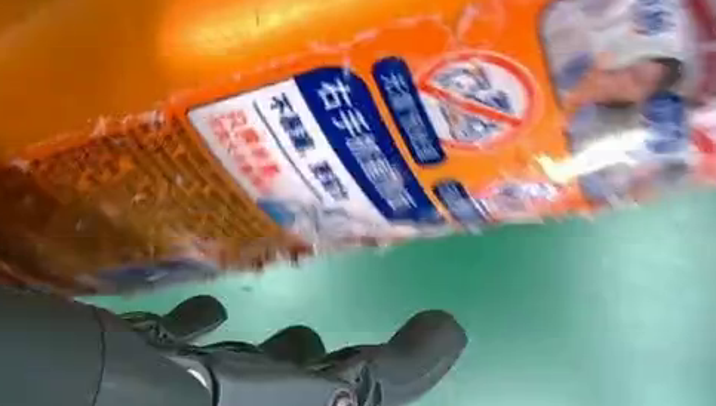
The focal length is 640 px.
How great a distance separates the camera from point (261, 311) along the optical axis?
1.133 feet

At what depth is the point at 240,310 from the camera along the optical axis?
1.136ft

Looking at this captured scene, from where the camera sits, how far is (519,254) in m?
0.255

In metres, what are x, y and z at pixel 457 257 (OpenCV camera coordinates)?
(0.039, 0.022, 0.265)

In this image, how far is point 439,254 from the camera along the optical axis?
264 millimetres

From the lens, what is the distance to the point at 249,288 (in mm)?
318

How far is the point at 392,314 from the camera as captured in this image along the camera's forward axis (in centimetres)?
32.7

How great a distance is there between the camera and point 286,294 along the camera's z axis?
0.320 m

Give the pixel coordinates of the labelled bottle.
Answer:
[384,57]

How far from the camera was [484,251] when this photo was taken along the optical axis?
257 mm
